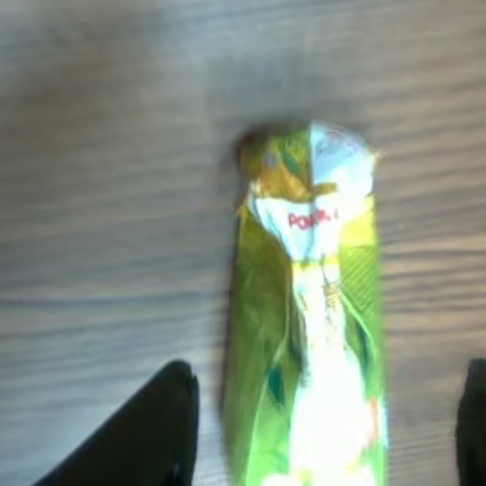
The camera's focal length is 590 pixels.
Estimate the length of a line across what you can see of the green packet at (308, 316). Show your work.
Real size: about 5.1 cm
Opposite edges: (232, 316), (380, 316)
Size in pixels = 380 - 232 = 148 px
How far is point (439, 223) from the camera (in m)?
0.237
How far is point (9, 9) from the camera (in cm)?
17.4
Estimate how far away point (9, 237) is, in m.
0.191
